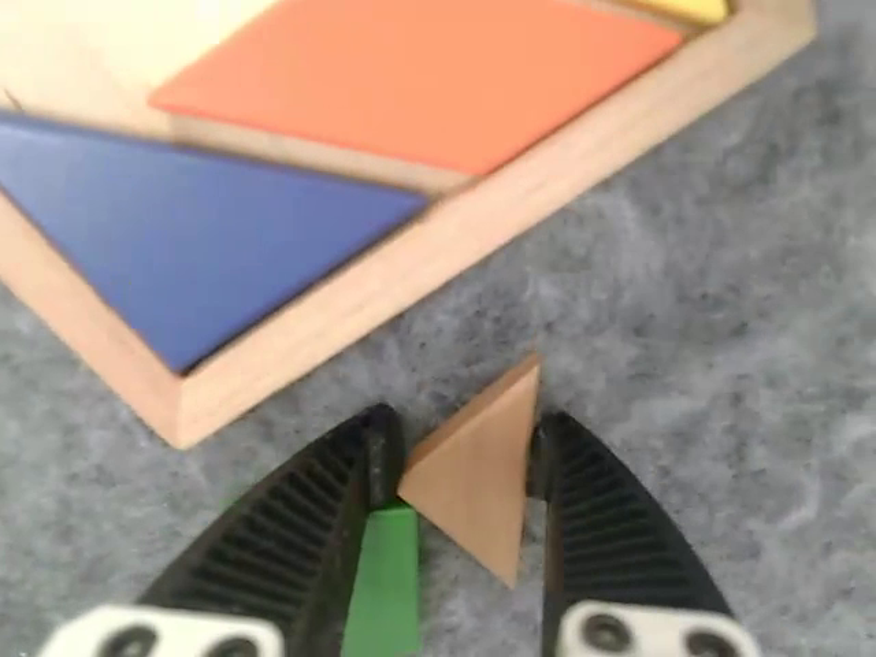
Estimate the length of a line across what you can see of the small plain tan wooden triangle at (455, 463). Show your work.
Real size: about 2.3 cm
Endpoints: (410, 458), (526, 471)
Size in the image = sqrt((526 - 410)^2 + (471 - 458)^2) = 117 px
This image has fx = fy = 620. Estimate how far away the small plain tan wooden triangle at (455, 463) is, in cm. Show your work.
Distance from the camera = focal length * real size / size in the image = 620 * 2.3 / 117 = 12.2 cm
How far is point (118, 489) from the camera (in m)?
0.116
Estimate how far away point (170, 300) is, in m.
0.100
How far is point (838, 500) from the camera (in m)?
0.139
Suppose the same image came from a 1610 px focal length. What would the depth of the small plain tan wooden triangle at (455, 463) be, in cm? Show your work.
Distance from the camera = focal length * real size / size in the image = 1610 * 2.3 / 117 = 31.6 cm
